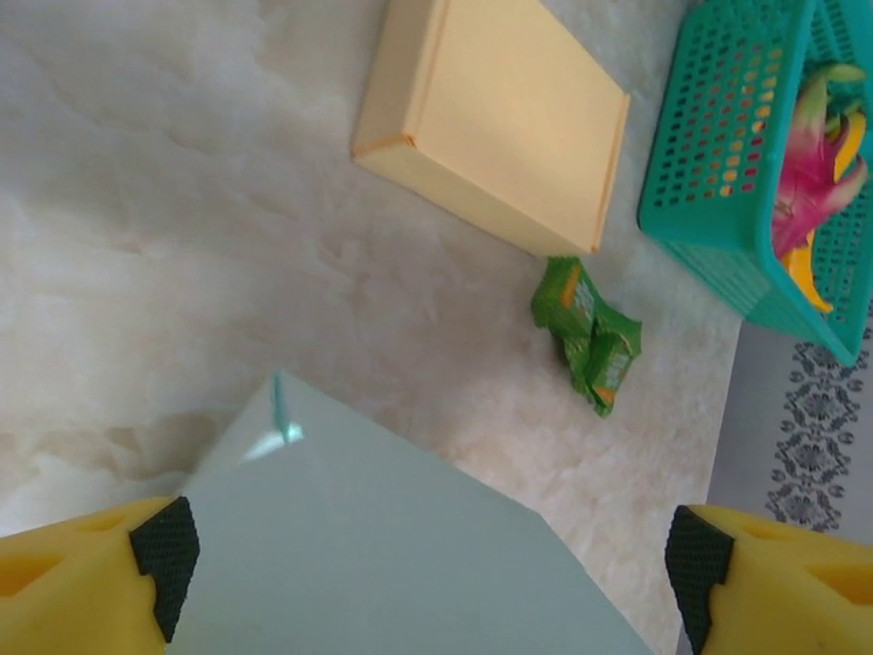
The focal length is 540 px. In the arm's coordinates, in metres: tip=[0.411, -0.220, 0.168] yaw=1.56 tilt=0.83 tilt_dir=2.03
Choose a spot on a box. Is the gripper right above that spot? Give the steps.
Box: at (493, 115)
Spot straight below the gripper: (152, 388)
Gap right in the picture: about 0.138 m
Gap up in the picture: about 0.116 m
Picture right, in the arm's axes = (cos(yaw), sin(yaw)) = (cos(1.56), sin(1.56)) = (0.011, 1.000)
Picture up, in the arm's axes = (-sin(yaw), cos(yaw)) = (-1.000, 0.011)
Move = gap right * picture right + gap up * picture up = 0.138 * (0.011, 1.000) + 0.116 * (-1.000, 0.011) = (-0.114, 0.139) m
Target = tip + move = (0.411, -0.220) + (-0.114, 0.139) = (0.297, -0.081) m
Length of the move = sqrt((-0.114)^2 + 0.139^2) = 0.180 m
Lined up (within 0.02 m)? 0.180 >= 0.02, so no
